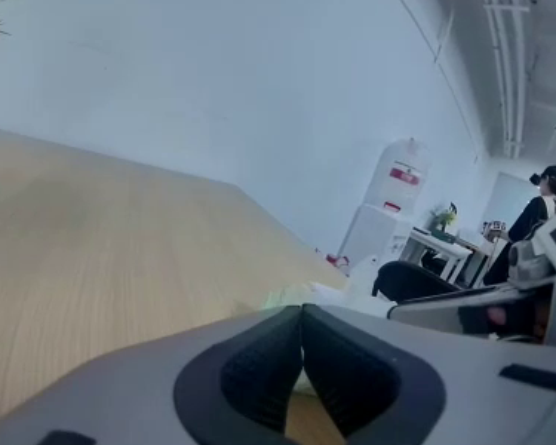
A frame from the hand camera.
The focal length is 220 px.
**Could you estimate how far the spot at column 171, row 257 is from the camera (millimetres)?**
In camera coordinates, the spot at column 171, row 257 has a depth of 288 mm.

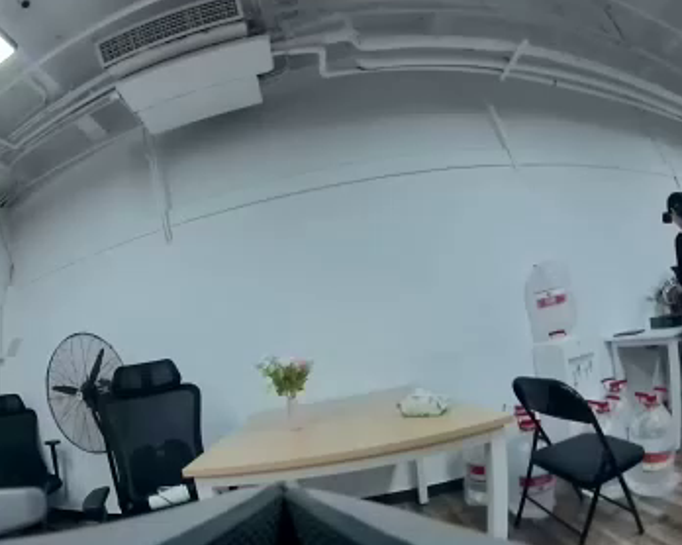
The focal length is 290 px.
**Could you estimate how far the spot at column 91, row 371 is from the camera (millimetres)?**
In camera coordinates, the spot at column 91, row 371 has a depth of 1297 mm.

